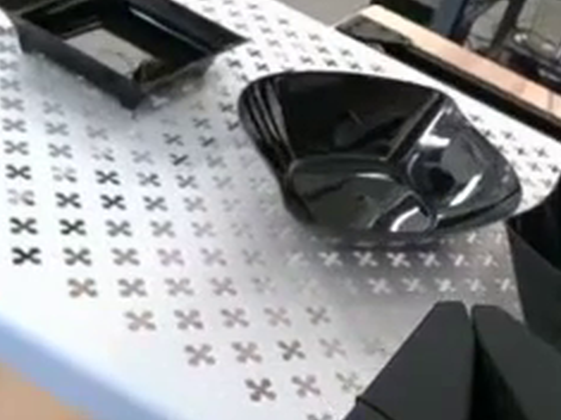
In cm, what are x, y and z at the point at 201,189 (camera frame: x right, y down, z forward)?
(-2.3, -0.6, 24.4)

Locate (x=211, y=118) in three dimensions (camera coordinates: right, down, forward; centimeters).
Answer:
(-2.3, -3.2, 27.5)

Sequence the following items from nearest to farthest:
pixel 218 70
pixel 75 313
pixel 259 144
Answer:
pixel 75 313
pixel 259 144
pixel 218 70

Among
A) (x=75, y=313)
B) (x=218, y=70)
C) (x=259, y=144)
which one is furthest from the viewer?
(x=218, y=70)

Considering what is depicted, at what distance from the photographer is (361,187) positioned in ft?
0.760

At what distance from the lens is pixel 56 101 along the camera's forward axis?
0.258 metres

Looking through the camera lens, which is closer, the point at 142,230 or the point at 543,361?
the point at 543,361

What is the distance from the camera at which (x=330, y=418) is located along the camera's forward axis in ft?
0.613

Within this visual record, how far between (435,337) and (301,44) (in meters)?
0.267

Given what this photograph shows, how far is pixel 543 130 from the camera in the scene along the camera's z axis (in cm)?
71.1

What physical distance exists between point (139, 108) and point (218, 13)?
0.307 feet

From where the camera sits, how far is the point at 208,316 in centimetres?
20.5

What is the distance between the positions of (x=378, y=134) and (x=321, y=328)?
74mm

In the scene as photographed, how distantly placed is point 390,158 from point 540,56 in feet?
9.224

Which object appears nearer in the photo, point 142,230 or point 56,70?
point 142,230

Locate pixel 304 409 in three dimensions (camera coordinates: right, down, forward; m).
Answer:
(0.006, 0.048, 0.187)

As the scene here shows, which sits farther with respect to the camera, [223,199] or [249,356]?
[223,199]

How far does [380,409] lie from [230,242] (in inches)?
6.28

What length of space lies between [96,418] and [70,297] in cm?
3.1

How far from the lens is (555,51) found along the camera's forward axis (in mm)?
2932

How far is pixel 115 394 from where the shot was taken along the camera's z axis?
0.182m

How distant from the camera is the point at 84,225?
8.64 inches

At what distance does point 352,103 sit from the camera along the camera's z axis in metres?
0.262
